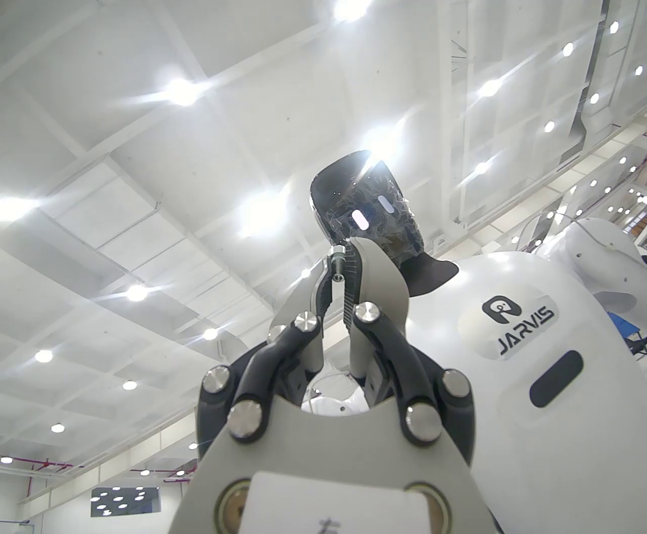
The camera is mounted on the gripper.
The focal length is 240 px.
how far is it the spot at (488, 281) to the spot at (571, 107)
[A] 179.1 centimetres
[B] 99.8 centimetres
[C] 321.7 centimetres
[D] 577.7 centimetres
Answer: D
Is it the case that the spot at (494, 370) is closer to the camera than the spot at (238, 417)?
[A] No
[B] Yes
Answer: A
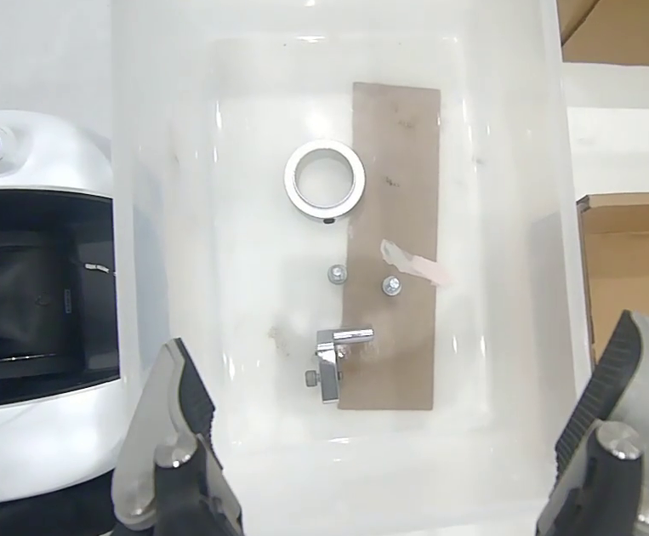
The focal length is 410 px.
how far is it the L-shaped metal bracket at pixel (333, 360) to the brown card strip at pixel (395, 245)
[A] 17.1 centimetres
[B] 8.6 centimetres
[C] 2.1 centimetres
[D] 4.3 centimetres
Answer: B
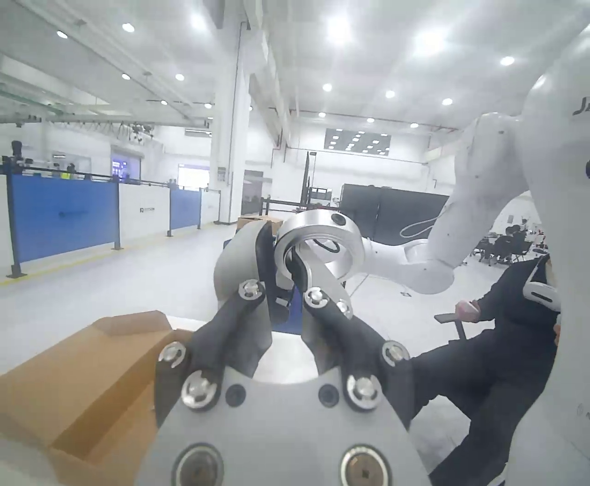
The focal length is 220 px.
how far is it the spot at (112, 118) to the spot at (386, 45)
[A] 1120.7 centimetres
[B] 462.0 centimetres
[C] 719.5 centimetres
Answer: C
